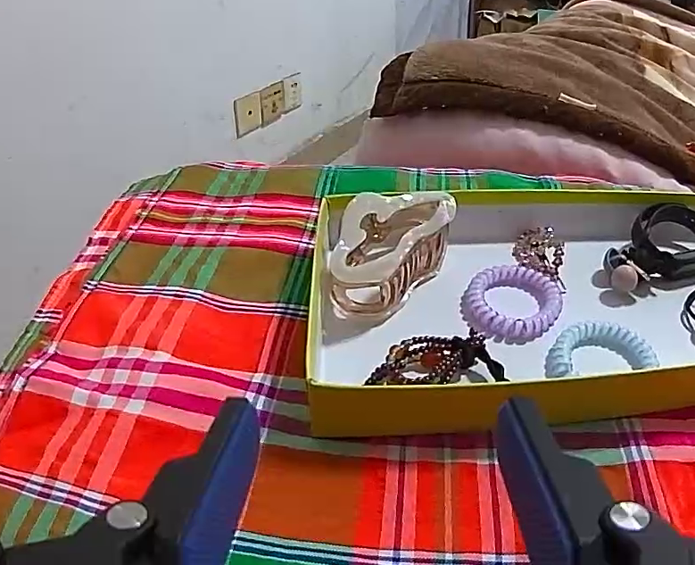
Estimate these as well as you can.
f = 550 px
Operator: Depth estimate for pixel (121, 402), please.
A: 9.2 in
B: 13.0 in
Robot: A: 9.2 in
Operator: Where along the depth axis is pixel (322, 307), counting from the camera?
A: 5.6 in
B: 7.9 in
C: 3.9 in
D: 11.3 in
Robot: D: 11.3 in
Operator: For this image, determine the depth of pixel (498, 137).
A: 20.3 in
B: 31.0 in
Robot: A: 20.3 in
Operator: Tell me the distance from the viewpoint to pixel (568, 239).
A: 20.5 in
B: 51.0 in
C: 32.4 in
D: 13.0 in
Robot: D: 13.0 in
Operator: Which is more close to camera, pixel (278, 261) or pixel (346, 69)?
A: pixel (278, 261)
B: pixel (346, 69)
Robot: A: pixel (278, 261)
